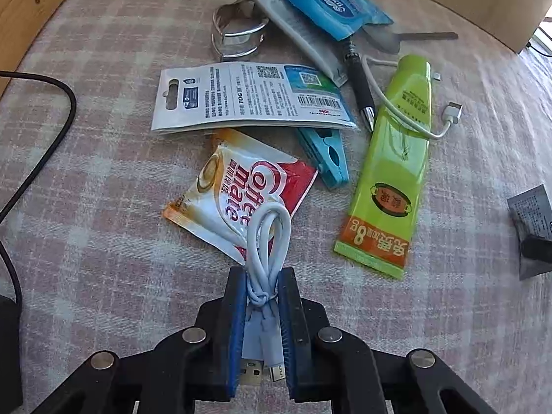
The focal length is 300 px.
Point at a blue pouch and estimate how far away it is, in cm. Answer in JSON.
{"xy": [332, 5], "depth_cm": 21.0}
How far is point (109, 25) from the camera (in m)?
0.192
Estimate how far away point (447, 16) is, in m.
0.281
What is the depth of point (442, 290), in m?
0.168
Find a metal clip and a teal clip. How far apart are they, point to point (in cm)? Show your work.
Metal clip: pixel (239, 32), depth: about 18.1 cm
Teal clip: pixel (325, 154), depth: about 17.3 cm
Difference in the image plane: about 10.0 cm
Depth difference = 18.1 - 17.3 = 0.8 cm
Total distance = sqrt(difference in the image plane^2 + depth difference^2) = sqrt(10.0^2 + 0.8^2) = 10.0 cm
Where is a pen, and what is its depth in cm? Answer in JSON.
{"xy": [359, 81], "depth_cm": 20.2}
